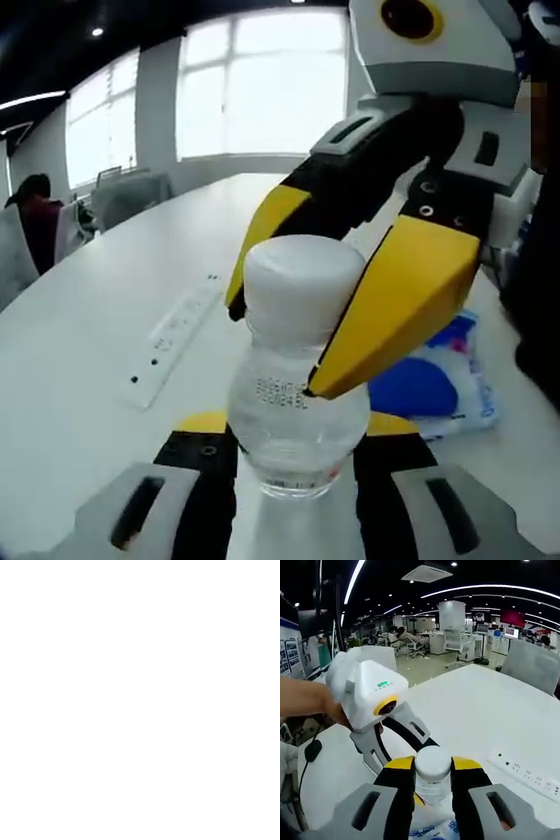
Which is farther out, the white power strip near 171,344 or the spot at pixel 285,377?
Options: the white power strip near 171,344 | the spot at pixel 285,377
the white power strip near 171,344
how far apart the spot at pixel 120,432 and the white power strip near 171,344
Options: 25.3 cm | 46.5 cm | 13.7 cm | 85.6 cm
13.7 cm
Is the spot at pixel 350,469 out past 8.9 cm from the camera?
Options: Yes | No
Yes
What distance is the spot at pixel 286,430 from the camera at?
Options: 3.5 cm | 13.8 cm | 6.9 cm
6.9 cm
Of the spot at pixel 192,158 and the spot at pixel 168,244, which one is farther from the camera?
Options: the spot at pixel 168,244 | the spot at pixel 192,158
the spot at pixel 192,158
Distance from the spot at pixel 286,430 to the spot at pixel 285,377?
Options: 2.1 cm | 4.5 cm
2.1 cm
